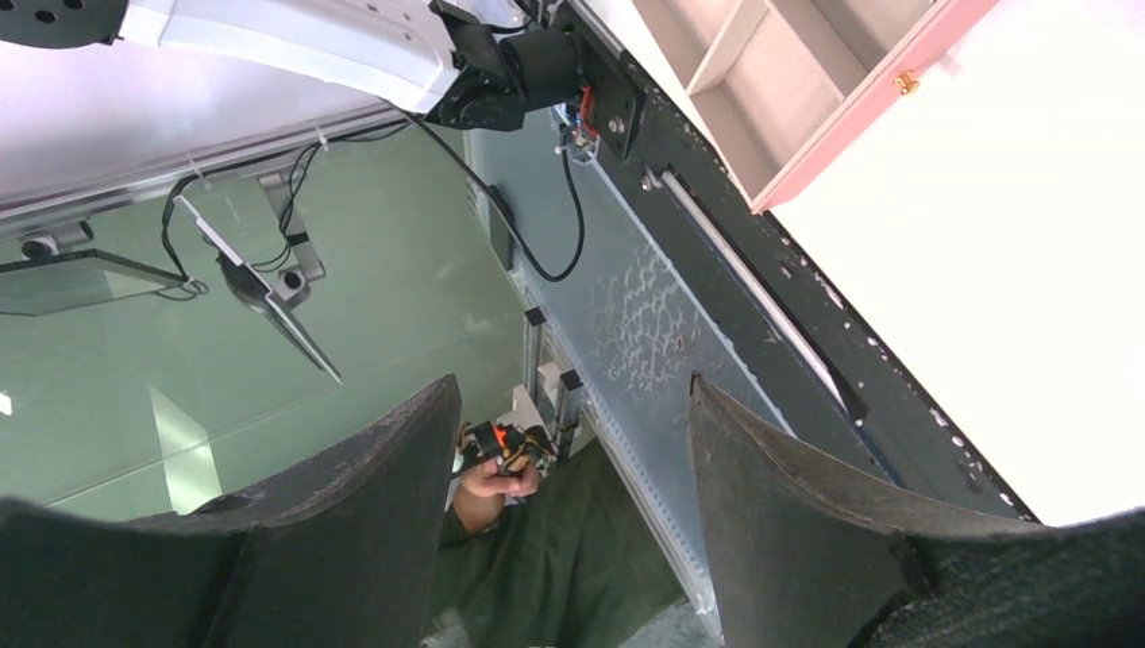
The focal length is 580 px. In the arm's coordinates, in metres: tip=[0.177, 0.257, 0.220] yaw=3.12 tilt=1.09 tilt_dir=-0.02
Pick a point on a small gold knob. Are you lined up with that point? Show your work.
Small gold knob: pixel (903, 80)
Where the gripper would land, going straight down: (1082, 162)
Offset right in the picture ~ -0.070 m
Offset up in the picture ~ 0.002 m
Picture right, in the arm's axes = (cos(yaw), sin(yaw)) = (cos(3.12), sin(3.12)) = (-1.000, 0.022)
Picture up, in the arm's axes = (-sin(yaw), cos(yaw)) = (-0.022, -1.000)
Move = offset right * picture right + offset up * picture up = -0.070 * (-1.000, 0.022) + 0.002 * (-0.022, -1.000) = (0.070, -0.004) m
Target = tip + move = (0.177, 0.257) + (0.070, -0.004) = (0.247, 0.253) m
Length of the move = sqrt(0.070**2 + (-0.004)**2) = 0.070 m
Lined up (within 0.02 m)? 0.070 >= 0.02, so no
